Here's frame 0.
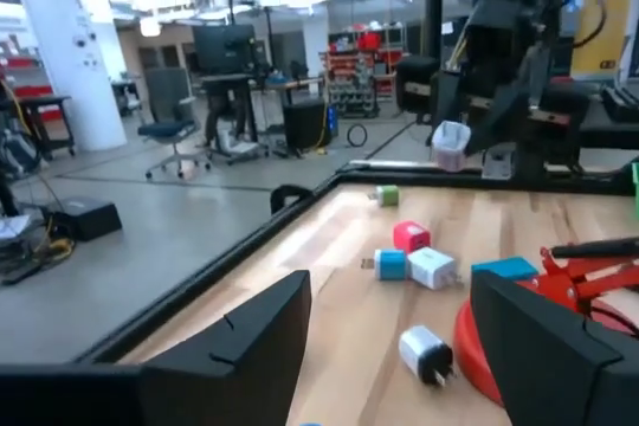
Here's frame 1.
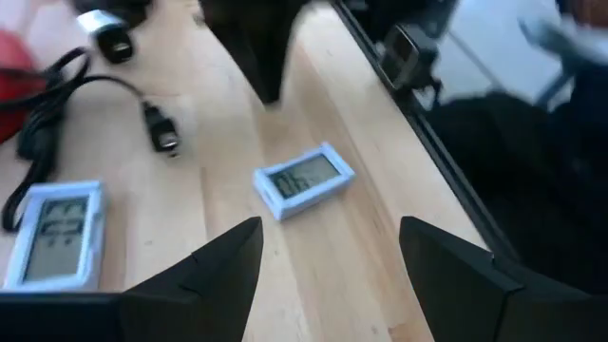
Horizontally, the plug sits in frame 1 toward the left.
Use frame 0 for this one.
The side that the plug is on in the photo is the right.
